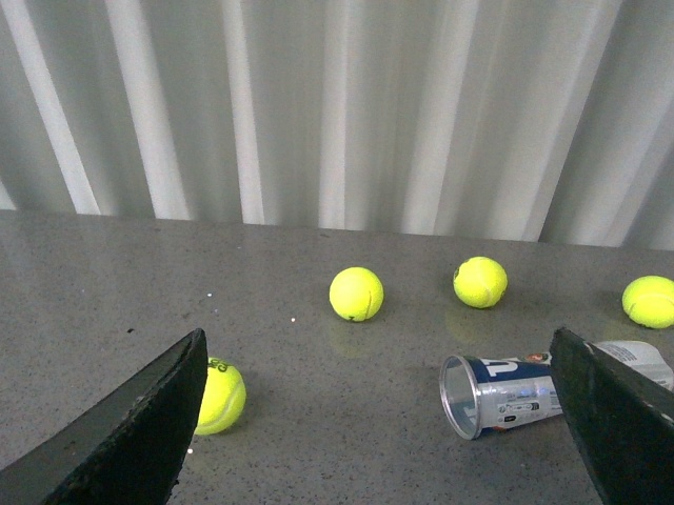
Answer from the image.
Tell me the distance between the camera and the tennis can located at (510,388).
Around 36.7 centimeters

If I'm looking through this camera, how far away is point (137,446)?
Around 7.1 centimeters

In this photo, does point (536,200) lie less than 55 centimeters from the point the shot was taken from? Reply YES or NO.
NO

